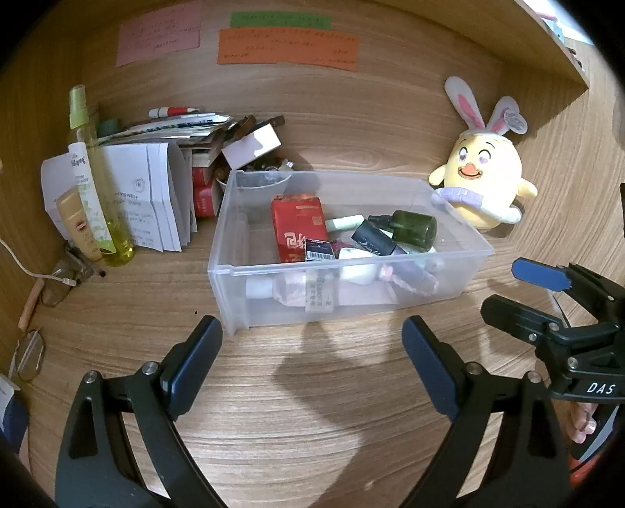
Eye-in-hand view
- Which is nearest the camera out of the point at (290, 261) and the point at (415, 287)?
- the point at (415, 287)
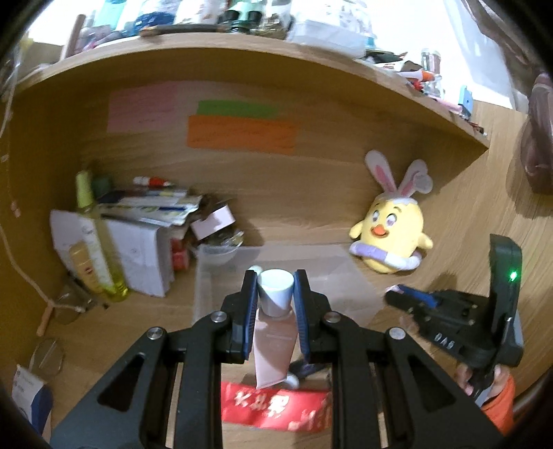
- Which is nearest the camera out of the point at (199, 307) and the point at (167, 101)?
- the point at (199, 307)
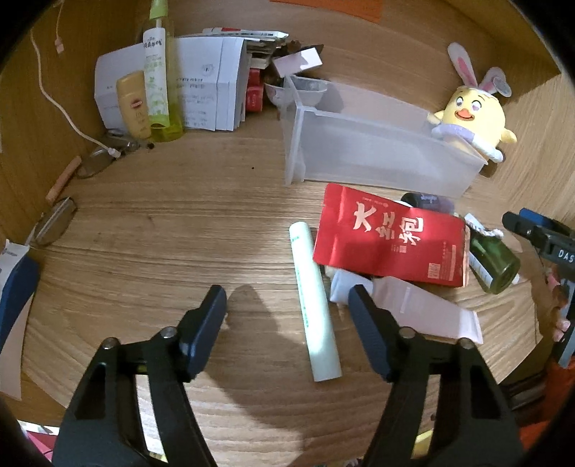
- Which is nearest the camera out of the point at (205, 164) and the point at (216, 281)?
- the point at (216, 281)
